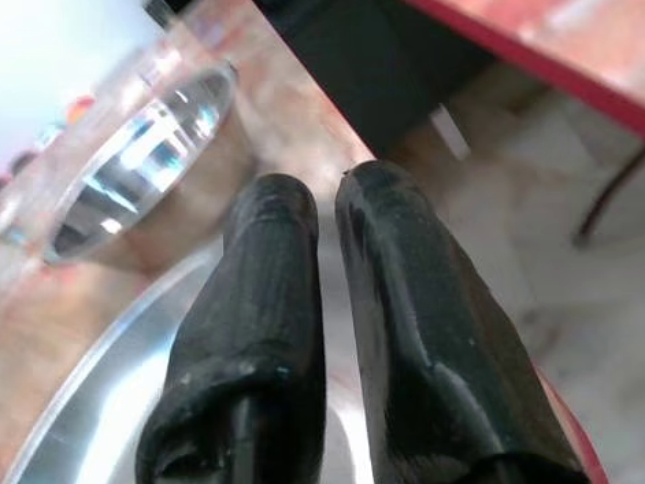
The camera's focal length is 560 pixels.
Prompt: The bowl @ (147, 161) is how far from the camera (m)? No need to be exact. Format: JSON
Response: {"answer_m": 0.32}

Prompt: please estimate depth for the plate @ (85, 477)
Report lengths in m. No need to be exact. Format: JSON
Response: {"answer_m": 0.21}

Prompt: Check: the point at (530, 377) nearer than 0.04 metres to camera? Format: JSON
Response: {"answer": false}

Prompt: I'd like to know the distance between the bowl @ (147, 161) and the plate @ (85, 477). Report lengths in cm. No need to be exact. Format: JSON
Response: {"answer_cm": 18}

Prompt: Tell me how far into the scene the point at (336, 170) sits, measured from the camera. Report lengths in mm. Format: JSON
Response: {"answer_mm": 241}

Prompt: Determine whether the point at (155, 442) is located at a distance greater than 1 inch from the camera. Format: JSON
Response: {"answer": true}

